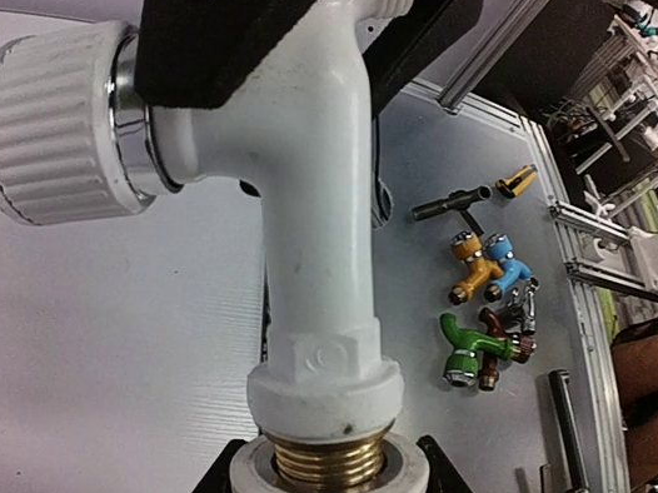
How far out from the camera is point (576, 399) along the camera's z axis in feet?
1.78

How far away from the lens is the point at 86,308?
1.208 feet

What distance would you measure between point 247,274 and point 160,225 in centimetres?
10.9

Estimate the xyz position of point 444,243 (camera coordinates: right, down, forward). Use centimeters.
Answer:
(15.9, -0.4, 57.3)

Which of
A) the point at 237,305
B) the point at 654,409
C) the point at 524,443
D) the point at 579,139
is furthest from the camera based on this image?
the point at 579,139

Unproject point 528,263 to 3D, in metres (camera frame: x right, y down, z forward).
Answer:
(0.317, 0.028, 0.629)

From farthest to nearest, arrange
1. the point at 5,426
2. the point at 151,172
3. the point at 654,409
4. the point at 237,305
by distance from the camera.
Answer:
the point at 654,409
the point at 237,305
the point at 5,426
the point at 151,172

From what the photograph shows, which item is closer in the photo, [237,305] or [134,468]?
[134,468]

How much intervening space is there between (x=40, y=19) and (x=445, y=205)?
0.68m

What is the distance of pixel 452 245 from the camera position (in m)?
0.56

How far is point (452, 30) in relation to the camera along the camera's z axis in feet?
0.30

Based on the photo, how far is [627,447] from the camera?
592 mm

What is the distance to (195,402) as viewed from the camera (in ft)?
1.22

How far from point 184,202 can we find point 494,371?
0.41 m

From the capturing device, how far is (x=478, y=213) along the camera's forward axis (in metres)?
0.63

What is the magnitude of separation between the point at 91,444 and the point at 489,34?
2.526 feet

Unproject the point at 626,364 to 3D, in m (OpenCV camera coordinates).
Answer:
(0.530, 0.215, 0.615)

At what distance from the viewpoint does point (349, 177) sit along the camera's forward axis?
0.206ft

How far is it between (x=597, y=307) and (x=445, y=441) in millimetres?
428

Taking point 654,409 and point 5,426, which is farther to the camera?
point 654,409

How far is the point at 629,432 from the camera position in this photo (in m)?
0.61

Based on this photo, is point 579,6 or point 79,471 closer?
point 79,471

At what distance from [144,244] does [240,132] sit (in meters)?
0.41
